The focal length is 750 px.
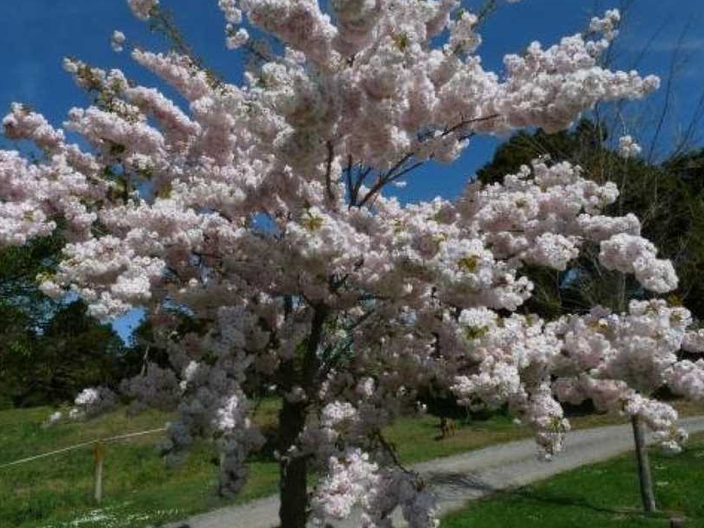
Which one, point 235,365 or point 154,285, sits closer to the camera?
point 235,365

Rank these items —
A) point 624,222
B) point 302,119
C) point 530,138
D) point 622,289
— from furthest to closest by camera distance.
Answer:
point 530,138 → point 622,289 → point 624,222 → point 302,119

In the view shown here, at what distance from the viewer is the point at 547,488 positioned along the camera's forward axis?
1556 cm

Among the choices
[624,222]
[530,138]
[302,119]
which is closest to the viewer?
[302,119]

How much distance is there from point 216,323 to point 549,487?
12159 millimetres

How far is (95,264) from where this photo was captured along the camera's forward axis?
5.13 metres

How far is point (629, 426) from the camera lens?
2505cm

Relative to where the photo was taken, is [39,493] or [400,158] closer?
[400,158]

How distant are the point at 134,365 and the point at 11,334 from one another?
99.7 inches

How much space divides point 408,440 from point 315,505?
62.9 ft

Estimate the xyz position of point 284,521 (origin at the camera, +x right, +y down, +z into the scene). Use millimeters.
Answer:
(-586, 2248, 6543)

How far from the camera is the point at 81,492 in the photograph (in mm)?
17084

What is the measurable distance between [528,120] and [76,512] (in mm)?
13173

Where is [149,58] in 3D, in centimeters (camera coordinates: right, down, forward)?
(-199, -201, 733)

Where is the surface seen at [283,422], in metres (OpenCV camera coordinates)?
(-0.59, 1.36, 6.44)

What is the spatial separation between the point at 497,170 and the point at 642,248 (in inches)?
1164

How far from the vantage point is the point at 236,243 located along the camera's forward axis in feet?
19.1

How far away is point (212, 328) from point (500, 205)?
7.62 ft

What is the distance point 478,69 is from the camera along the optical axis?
231 inches

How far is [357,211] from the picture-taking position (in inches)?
217

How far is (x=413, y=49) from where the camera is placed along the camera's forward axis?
5.07 metres

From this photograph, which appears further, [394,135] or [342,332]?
[342,332]

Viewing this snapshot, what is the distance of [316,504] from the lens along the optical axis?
5.04m
